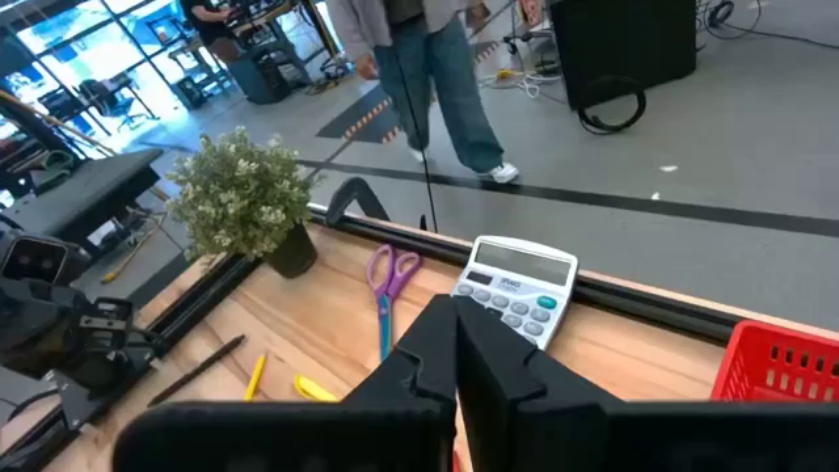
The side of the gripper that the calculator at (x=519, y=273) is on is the right.
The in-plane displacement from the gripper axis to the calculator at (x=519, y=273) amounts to 92 mm to the right and 124 mm down.
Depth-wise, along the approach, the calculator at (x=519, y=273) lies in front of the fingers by 287 mm.
